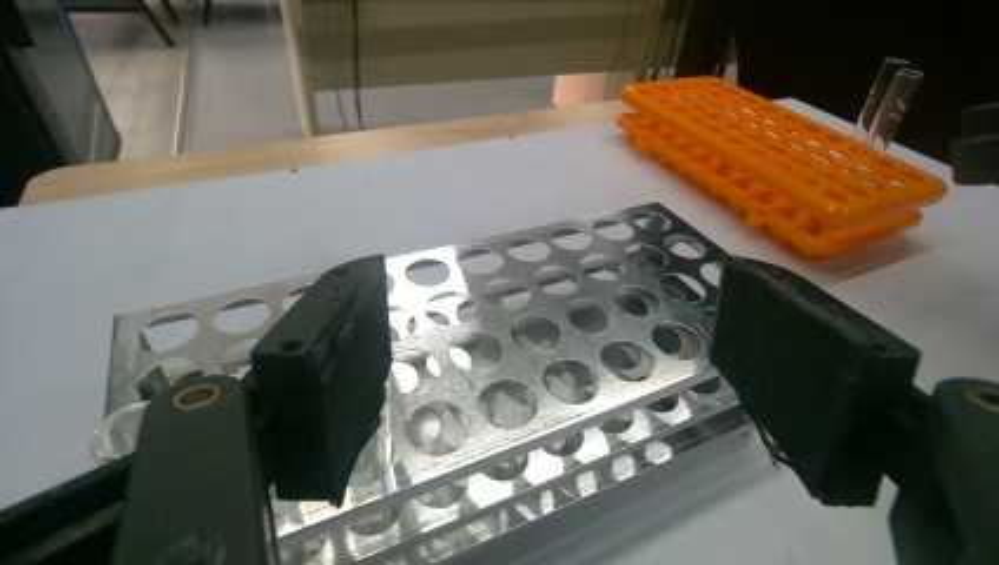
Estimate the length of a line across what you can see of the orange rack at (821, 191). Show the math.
True size ≈ 23.3 cm
Edge pixels: (630, 105), (899, 230)
Apparent size = √((899 - 630)² + (230 - 105)²) = 297 px
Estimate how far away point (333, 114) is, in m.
1.554
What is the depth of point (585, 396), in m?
0.166
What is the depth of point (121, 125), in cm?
198.6
